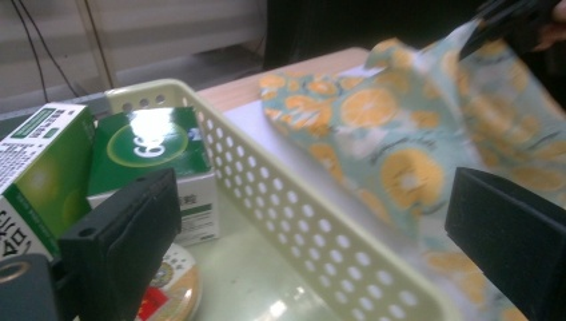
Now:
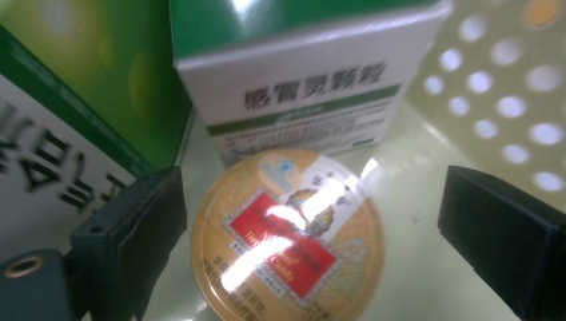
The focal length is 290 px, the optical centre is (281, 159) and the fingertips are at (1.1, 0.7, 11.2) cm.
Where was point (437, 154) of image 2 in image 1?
[254, 241]
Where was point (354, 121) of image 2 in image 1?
[193, 223]
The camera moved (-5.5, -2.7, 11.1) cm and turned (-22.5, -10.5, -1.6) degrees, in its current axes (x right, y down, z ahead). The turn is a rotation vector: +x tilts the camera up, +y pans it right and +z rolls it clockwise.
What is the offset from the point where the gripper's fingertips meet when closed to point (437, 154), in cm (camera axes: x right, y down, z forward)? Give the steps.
Match in image 1: (254, 241)
Lens distortion: small
Without the rotation = (254, 241) rotated by (22.5, 10.5, 1.6) degrees = (307, 125)
Shift in x = 307 - 437 = -130 px
Pixels from centre = 307 - 281 = 26 px
Depth = (focal length * move right - pixels from centre * move ahead) / shift = (290 * (-5.5) - 26 * 11.1) / (-130) = (-1595 - 288.6) / (-130) = -1883.6 / (-130) = 14.5 cm
Right of the camera = (x - centre x) * depth / focal length = (437 - 281) * 14.5 / 290 = 7.8 cm
Down from the camera = (y - centre y) * depth / focal length = (154 - 159) * 14.5 / 290 = -0.2 cm
From the fingertips = (right, down, depth) - fingertips = (7.8, -0.2, 14.5) - (1.1, 0.7, 11.2) = (6.7, -0.9, 3.3) cm
Between the fingers? no
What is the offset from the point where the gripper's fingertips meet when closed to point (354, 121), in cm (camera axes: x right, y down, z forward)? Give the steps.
Match in image 1: (193, 223)
Lens distortion: small
Without the rotation = (193, 223) rotated by (22.5, 10.5, 1.6) degrees = (249, 105)
Shift in x = 249 - 354 = -105 px
Pixels from centre = 249 - 281 = -32 px
Depth = (focal length * move right - pixels from centre * move ahead) / shift = (290 * (-5.5) - (-32) * 11.1) / (-105) = (-1595 - (-355.2)) / (-105) = -1239.8 / (-105) = 11.8 cm
Right of the camera = (x - centre x) * depth / focal length = (354 - 281) * 11.8 / 290 = 3.0 cm
Down from the camera = (y - centre y) * depth / focal length = (121 - 159) * 11.8 / 290 = -1.5 cm
From the fingertips = (right, down, depth) - fingertips = (3.0, -1.5, 11.8) - (1.1, 0.7, 11.2) = (1.9, -2.2, 0.6) cm
Between the fingers? no
